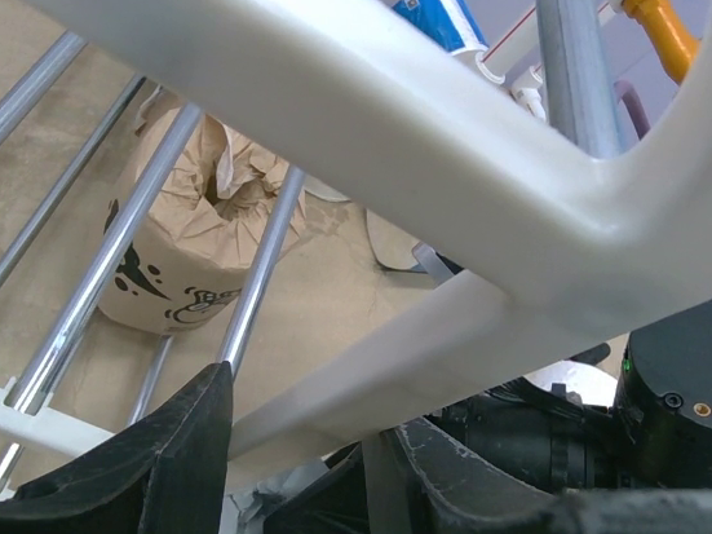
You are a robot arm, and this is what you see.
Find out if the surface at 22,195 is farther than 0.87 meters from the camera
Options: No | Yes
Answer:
No
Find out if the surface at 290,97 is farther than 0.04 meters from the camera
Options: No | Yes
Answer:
Yes
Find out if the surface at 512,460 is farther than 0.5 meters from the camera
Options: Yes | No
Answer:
No
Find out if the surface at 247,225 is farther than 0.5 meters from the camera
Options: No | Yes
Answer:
No
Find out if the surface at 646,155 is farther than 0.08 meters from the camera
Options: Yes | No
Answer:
No
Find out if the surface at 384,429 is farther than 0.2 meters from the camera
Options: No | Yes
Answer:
No
